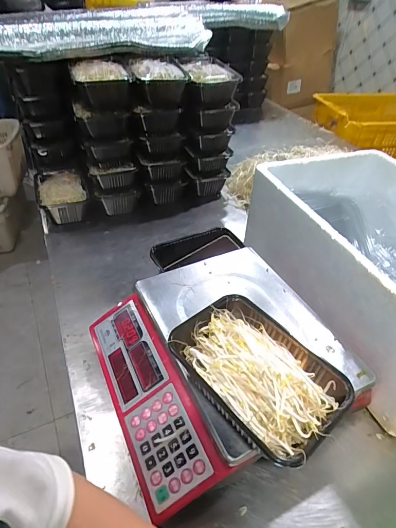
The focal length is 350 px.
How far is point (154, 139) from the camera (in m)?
0.81
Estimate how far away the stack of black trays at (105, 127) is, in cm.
81.6
